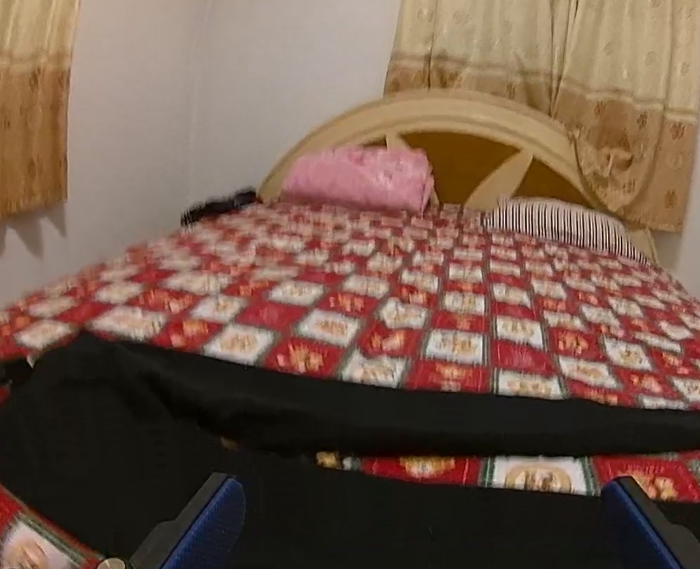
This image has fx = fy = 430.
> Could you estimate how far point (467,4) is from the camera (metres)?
1.63 meters
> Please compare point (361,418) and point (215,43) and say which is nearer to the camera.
Point (361,418)
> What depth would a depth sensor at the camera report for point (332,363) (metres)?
0.50 meters
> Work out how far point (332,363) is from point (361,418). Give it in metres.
0.16 meters
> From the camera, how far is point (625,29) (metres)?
1.43 meters
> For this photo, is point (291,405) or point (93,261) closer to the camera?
Point (291,405)
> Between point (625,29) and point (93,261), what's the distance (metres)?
2.57 meters
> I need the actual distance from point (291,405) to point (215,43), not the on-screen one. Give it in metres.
2.31 meters
